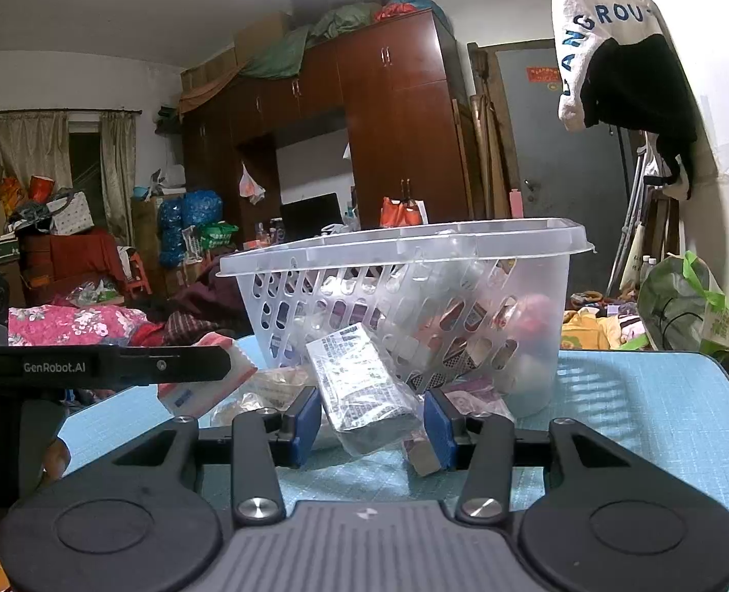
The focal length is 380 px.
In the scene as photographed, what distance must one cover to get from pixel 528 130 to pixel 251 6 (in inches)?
107.90

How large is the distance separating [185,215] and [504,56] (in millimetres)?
2938

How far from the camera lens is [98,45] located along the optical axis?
99.99 inches

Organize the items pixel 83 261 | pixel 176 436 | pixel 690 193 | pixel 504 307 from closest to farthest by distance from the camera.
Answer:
1. pixel 176 436
2. pixel 504 307
3. pixel 690 193
4. pixel 83 261

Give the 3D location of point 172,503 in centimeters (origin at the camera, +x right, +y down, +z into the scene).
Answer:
(-3.3, 3.5, 5.2)

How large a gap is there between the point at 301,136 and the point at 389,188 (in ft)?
3.874

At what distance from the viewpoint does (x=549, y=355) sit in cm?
23.8

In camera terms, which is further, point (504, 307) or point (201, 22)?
point (201, 22)

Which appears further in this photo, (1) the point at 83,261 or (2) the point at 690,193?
(1) the point at 83,261

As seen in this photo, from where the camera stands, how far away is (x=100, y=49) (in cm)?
263.1

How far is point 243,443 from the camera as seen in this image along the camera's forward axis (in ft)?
0.259

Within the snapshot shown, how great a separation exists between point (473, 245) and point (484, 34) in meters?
3.158

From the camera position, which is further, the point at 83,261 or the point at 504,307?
the point at 83,261

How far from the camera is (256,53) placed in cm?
277.8

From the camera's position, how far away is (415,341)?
0.258 metres

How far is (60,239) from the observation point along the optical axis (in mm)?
2287

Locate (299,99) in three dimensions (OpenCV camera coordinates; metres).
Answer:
(-0.523, -1.559, 2.706)

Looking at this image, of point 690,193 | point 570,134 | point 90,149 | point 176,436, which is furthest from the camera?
point 90,149

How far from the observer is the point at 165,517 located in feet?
0.156

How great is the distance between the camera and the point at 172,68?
346.2 centimetres

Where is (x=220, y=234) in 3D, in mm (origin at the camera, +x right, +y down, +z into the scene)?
(-1244, -540, 3118)

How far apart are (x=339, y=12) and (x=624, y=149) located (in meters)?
2.330

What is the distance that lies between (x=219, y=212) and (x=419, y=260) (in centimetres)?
337.4
